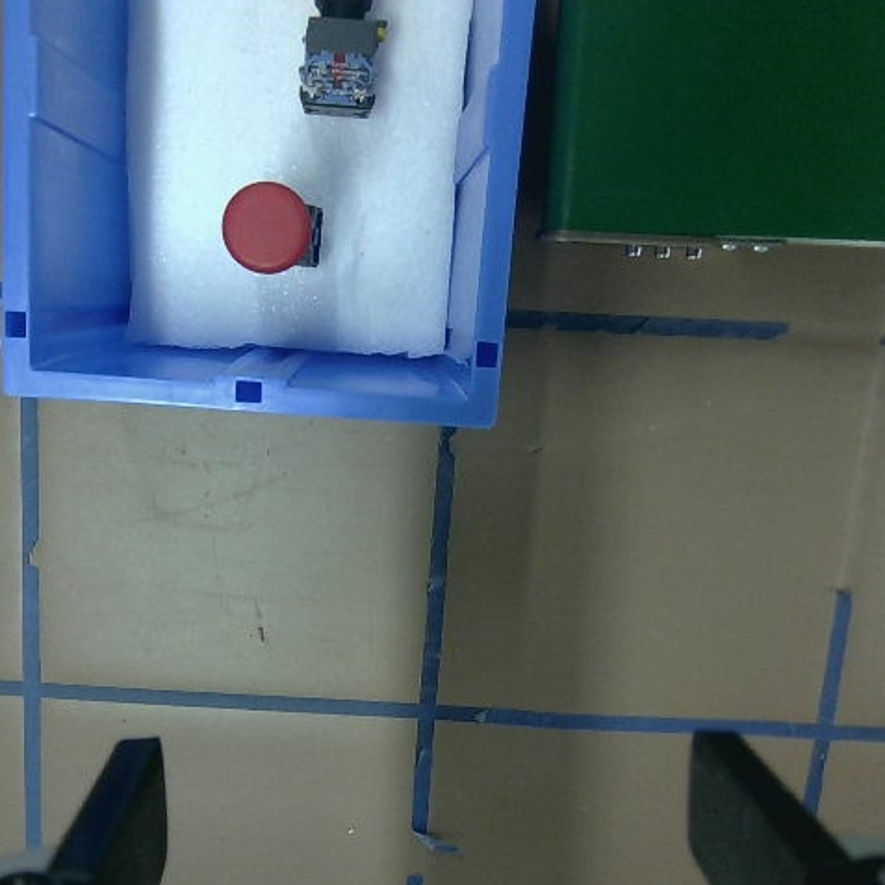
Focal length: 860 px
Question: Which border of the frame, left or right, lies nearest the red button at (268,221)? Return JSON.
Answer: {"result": "left"}

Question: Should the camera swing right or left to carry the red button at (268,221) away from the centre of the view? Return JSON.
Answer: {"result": "right"}

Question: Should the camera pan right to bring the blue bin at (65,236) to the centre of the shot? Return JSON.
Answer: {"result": "no"}

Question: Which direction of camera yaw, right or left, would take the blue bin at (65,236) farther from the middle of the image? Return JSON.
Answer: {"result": "right"}

